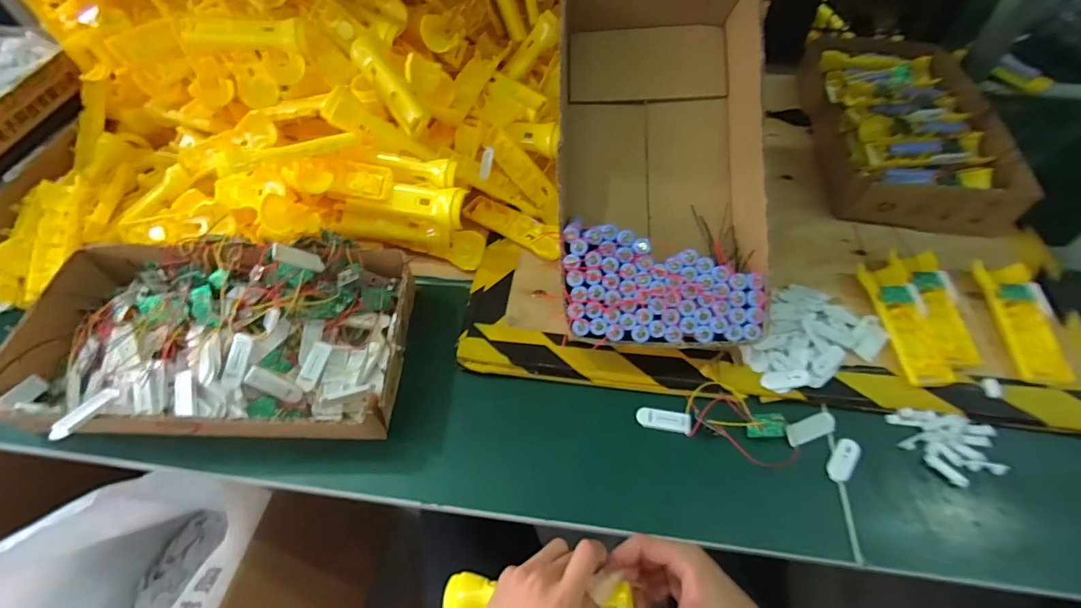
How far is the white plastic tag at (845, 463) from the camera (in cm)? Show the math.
Endpoints: (852, 439), (833, 481)
Real size ≈ 4.8 cm
Size in the image = √((852 − 833)² + (481 − 439)²) = 46 px
Focal length ≈ 460 px
Distance from the camera = focal length × real size / size in the image = 460 × 4.8 / 46 = 48.0 cm
